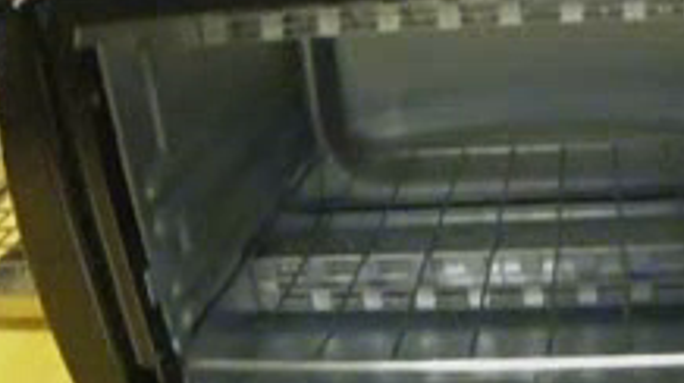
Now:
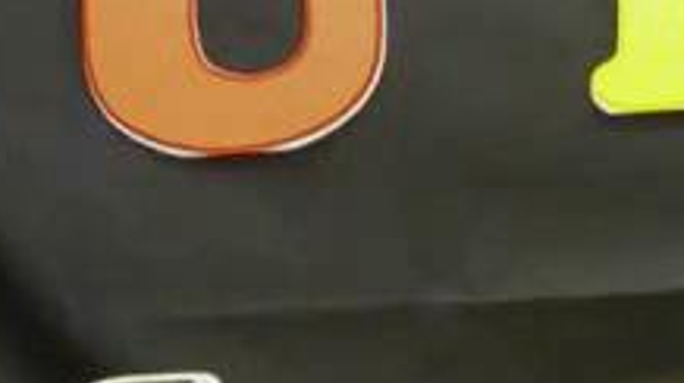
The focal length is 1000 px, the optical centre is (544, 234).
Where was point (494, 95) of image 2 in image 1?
out of view
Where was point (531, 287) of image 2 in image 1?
out of view
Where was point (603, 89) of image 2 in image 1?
out of view
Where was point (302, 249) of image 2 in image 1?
out of view
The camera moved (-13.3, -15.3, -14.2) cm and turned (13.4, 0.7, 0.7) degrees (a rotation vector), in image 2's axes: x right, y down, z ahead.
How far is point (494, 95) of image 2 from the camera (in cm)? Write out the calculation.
Same point in image 1: out of view, so can't triangulate
Estimated depth ≈ 76.5 cm
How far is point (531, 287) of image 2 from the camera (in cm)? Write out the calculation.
Same point in image 1: out of view, so can't triangulate
Estimated depth ≈ 77.4 cm
